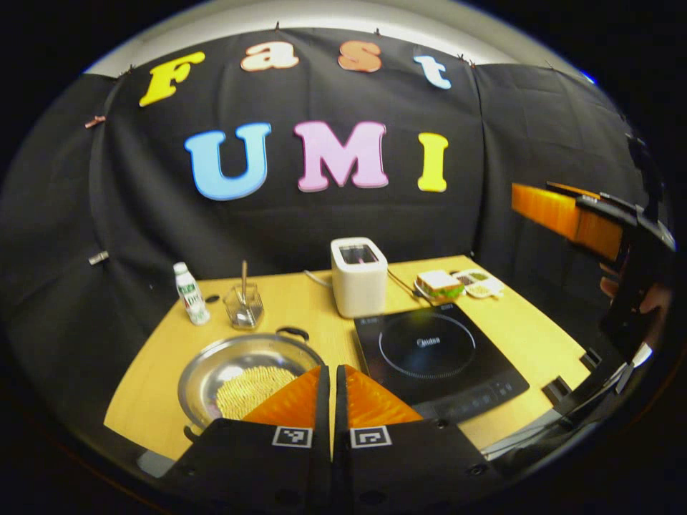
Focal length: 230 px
Need the closer of the black induction cooktop located at (440, 358) and the sandwich located at (440, 285) to the camera. Tell me briefly.
Answer: The black induction cooktop sits closer.
Along the viewing direction, how far away is the small white bottle located at (189, 294)? No need to be exact. Tell me briefly.
Answer: It's 51 cm away.
Any idea how far the wooden table located at (303, 315) is from the sandwich located at (440, 285)? No need to be exact. Tell me briefly.
Answer: Close to 40 cm.
I want to know how far the black induction cooktop located at (440, 358) is from the white toaster located at (360, 275). No need to be exact. Tell me briefly.
Answer: Roughly 27 cm in a straight line.
In this picture, how far from the camera is pixel (464, 202)? No need to be exact. Tell me briefly.
Answer: It's 94 cm away.
